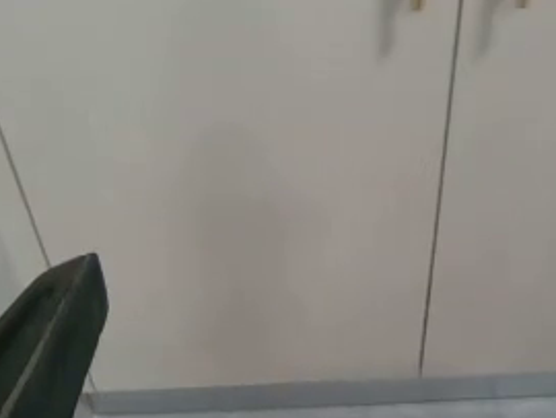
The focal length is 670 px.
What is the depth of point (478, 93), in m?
0.586
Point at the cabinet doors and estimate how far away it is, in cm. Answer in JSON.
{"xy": [270, 112], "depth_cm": 59.0}
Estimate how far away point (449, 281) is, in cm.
72.8
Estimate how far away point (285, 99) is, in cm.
58.2
